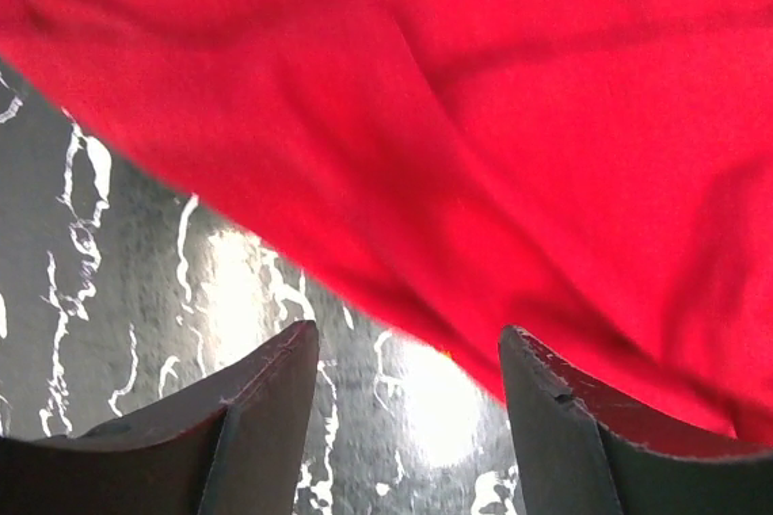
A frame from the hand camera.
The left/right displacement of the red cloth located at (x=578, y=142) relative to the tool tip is seventy-five millimetres to the right.
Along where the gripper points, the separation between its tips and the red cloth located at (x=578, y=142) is one hundred eighteen millimetres.
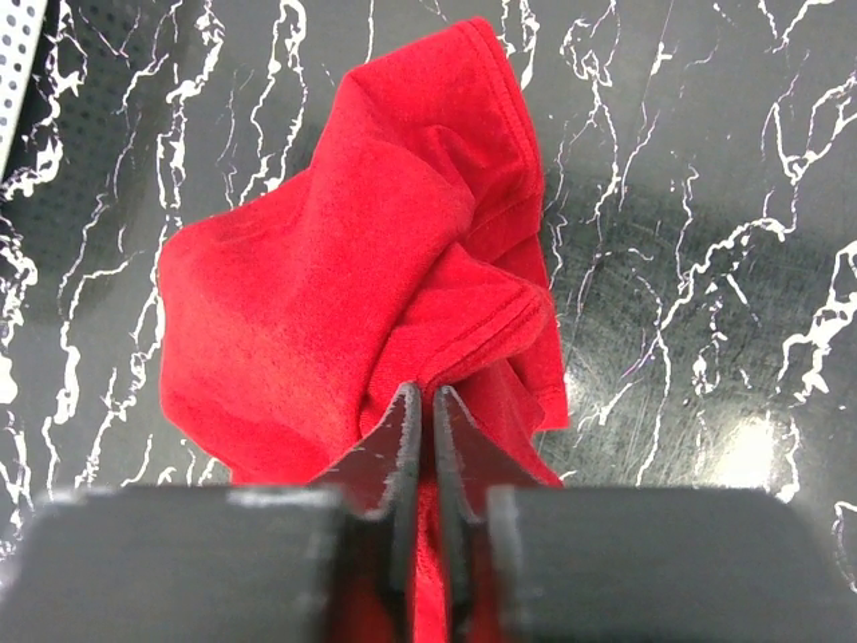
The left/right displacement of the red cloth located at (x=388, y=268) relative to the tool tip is twelve millimetres to the left.
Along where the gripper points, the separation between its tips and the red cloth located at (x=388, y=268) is thirty-eight millimetres.
